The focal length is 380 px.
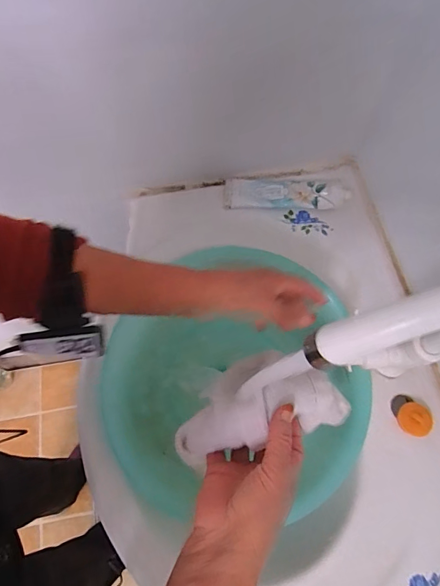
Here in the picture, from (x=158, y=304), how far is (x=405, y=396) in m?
0.323

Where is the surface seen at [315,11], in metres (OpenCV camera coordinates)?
(0.099, -0.292, 0.398)

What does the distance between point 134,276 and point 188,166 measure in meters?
0.304

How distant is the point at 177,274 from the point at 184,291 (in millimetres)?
18

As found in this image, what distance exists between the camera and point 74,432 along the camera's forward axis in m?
1.206

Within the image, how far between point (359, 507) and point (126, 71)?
21.55 inches

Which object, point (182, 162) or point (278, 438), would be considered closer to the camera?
point (278, 438)

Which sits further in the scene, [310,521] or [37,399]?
[37,399]

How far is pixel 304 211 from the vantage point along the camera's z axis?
0.559m

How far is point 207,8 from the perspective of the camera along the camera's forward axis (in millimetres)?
360

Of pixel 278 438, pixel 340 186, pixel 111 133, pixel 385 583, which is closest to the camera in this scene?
pixel 278 438

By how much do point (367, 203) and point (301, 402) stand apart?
1.109ft

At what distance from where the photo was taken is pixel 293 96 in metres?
0.497

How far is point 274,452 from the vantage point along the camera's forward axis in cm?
30.2

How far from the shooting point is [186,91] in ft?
1.512

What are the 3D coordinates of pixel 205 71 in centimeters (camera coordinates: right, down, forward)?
(-1.7, -25.6, 43.9)

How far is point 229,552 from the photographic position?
0.259m

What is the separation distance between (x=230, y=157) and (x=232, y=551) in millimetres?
495

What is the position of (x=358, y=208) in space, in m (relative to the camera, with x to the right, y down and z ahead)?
(0.199, -0.121, 0.551)

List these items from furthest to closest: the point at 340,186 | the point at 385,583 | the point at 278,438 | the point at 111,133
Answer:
the point at 340,186 → the point at 111,133 → the point at 385,583 → the point at 278,438

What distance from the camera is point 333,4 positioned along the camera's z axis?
395 mm

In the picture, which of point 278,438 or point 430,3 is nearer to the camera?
point 278,438

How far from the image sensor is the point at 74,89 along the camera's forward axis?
42.7 cm
